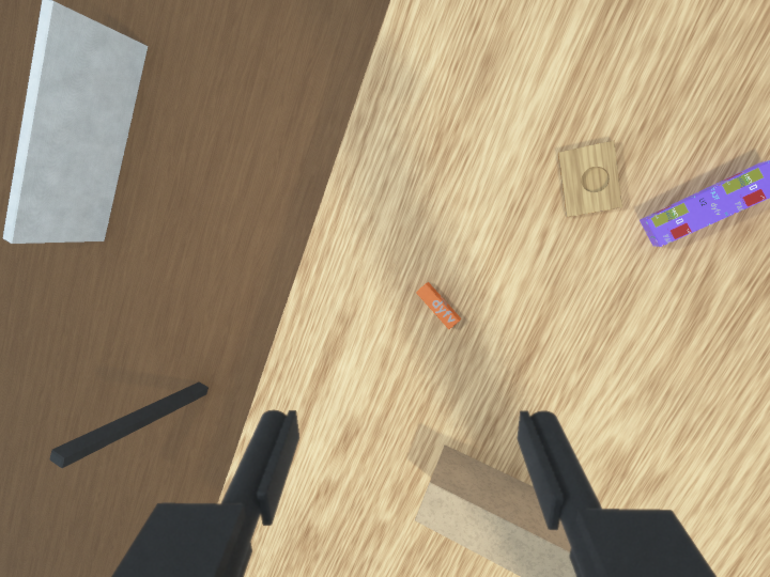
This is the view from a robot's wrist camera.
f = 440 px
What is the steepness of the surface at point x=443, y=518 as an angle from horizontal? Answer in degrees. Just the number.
0

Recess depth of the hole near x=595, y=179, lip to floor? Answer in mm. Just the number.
6

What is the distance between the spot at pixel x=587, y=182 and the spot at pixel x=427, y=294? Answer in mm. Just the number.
192

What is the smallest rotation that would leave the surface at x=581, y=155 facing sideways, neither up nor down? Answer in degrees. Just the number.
90

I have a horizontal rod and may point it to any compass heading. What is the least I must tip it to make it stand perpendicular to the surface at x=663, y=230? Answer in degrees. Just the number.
90

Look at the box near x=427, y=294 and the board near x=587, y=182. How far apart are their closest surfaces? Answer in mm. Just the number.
148

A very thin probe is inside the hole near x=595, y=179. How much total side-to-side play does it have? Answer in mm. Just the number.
24

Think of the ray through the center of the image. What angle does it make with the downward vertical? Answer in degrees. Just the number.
19

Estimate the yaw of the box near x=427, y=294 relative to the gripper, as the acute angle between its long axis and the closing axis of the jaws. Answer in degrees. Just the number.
47

